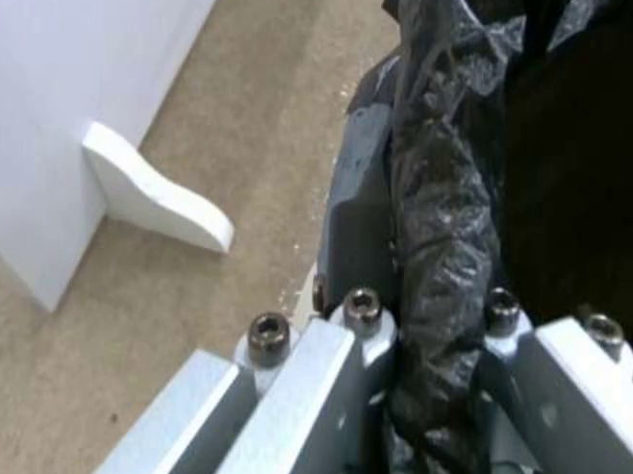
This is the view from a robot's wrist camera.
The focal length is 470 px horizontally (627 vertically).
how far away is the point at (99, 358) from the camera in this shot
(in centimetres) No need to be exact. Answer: 50 cm
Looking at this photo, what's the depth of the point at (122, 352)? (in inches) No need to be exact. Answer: 20 in
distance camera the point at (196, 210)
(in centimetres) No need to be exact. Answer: 52 cm
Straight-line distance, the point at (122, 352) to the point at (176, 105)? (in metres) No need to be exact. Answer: 0.25 m
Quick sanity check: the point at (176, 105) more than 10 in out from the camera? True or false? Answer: True
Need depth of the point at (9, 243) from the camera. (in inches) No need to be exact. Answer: 16 in
